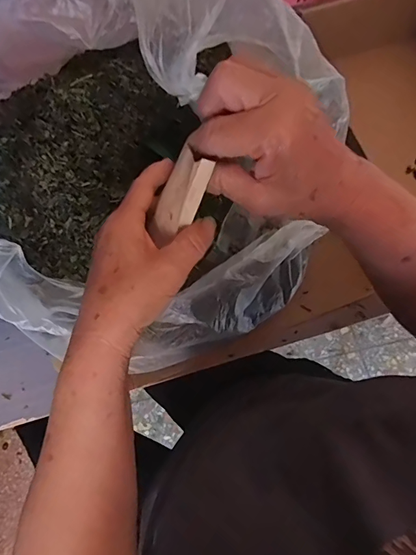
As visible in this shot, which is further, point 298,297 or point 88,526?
point 298,297

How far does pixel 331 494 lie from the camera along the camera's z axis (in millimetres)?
198

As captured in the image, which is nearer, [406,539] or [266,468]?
[406,539]

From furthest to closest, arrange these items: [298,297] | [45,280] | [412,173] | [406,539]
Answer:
1. [412,173]
2. [298,297]
3. [45,280]
4. [406,539]

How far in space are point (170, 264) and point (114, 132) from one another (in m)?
0.215

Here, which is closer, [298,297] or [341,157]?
[341,157]

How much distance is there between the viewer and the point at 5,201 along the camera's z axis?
345 mm

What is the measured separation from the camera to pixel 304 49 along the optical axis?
1.114 feet

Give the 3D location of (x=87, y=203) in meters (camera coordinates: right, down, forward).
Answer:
(-0.109, -0.066, 0.363)

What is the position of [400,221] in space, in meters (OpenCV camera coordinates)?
(0.127, -0.036, 0.281)

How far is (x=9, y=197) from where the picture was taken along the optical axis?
1.133 ft

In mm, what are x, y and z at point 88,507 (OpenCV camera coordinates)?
(-70, 135, 225)

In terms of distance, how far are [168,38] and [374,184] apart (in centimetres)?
18.2

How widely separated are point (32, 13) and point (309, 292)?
0.370 metres

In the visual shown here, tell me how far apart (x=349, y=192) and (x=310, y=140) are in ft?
0.152

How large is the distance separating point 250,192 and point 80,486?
0.207 metres

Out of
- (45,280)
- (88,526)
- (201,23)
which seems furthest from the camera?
(45,280)

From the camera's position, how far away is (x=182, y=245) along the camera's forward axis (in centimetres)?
26.7

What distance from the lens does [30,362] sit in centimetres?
40.7

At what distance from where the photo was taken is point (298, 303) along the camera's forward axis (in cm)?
45.4

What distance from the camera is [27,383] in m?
0.404

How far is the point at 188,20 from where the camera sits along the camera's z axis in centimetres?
30.3

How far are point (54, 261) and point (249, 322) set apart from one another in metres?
0.191
